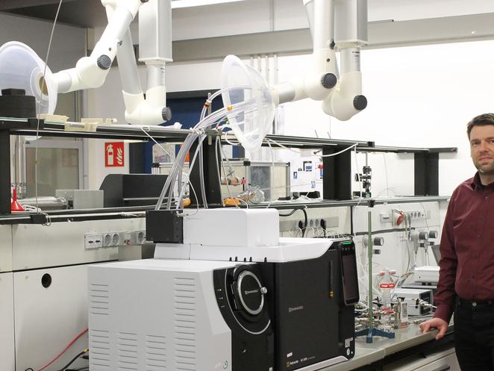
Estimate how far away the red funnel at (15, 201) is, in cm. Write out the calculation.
Edges: (15, 187), (15, 211)
Actual span ≈ 7.8 cm
Span in the image = 211 - 187 = 24 px
Focal length ≈ 740 px
Distance = focal length * actual span / span in the image = 740 * 7.8 / 24 = 240.5 cm
